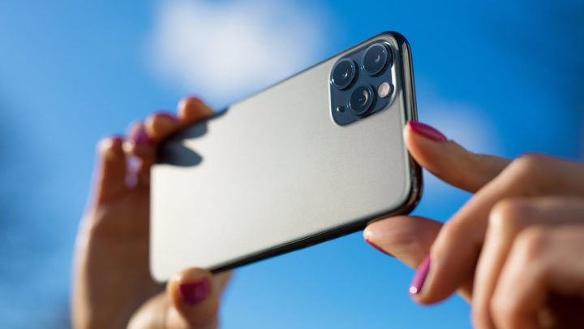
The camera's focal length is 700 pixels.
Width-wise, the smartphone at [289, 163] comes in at 7.0 centimeters.
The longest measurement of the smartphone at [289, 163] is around 13.2 centimeters.
